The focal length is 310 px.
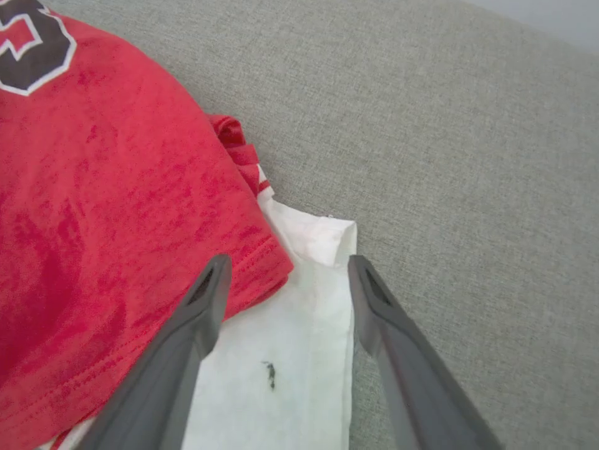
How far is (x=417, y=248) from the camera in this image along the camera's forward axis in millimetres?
162

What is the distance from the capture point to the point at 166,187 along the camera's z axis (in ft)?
0.44

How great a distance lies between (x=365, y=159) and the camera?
17.5 cm

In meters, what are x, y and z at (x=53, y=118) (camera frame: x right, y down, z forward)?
(-0.116, -0.050, 0.139)

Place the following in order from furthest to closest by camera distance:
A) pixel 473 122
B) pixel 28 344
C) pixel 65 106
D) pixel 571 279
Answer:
pixel 473 122 > pixel 571 279 > pixel 65 106 > pixel 28 344

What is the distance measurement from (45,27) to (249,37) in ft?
0.37

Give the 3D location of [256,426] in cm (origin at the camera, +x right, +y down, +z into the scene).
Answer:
(-1.9, 8.7, 13.3)

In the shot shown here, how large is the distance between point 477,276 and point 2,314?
0.703ft

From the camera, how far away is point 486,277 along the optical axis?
161 millimetres

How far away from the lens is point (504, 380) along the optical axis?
0.484 ft

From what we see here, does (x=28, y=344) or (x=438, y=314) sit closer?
(x=28, y=344)

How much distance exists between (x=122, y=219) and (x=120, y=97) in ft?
0.20

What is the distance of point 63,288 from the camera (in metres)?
0.13

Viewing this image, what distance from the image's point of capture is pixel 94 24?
19.4cm

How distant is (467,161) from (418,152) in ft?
0.10

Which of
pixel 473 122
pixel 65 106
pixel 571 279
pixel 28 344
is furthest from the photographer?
pixel 473 122

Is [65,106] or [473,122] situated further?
[473,122]

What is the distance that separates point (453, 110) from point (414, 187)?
2.52 inches

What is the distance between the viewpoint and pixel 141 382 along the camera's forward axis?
6.1 centimetres

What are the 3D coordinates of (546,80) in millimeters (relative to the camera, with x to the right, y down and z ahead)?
(173, -101, 215)

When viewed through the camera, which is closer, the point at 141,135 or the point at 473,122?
the point at 141,135

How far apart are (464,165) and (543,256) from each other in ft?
0.21

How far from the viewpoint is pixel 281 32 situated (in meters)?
0.20
